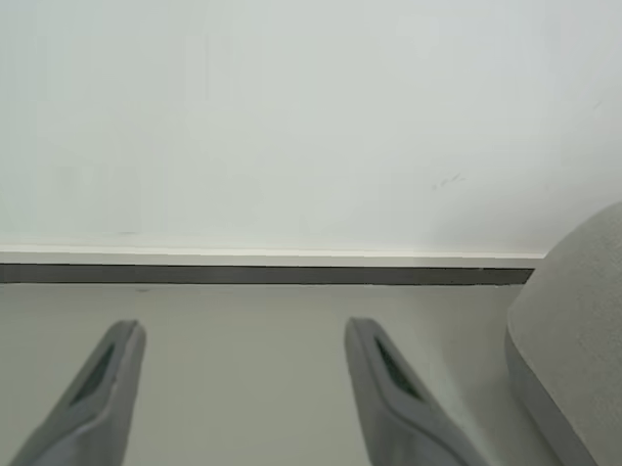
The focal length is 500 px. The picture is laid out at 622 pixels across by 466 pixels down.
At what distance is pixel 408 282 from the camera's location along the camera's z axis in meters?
0.94

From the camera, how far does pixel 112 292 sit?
0.76 meters

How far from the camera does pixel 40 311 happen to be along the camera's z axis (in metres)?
0.69

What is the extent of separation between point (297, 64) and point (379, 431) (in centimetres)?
62.8

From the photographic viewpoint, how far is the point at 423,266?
91.3 cm

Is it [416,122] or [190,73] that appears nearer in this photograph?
[190,73]

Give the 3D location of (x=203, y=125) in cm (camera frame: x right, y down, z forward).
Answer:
(-14.4, -14.4, 67.3)

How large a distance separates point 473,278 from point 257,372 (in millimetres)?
477

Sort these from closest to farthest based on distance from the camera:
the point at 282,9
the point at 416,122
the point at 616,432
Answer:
the point at 616,432, the point at 282,9, the point at 416,122

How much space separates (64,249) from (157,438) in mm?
329

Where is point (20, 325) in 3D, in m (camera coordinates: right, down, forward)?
(-0.422, 0.132, 0.664)

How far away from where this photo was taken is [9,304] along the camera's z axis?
69.1 centimetres

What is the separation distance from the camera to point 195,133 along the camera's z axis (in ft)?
2.22

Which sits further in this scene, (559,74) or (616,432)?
(559,74)

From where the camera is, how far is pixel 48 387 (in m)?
0.59

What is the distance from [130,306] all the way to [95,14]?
0.41 metres

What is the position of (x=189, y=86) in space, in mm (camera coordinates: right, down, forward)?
(-153, -185, 639)

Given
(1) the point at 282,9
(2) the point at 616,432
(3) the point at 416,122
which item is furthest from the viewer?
(3) the point at 416,122

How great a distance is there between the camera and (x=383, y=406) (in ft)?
0.28

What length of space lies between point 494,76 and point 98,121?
53.4 cm

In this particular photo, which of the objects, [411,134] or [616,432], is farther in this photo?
[411,134]

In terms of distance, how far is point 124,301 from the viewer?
74.9 cm

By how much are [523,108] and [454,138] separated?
0.10 meters
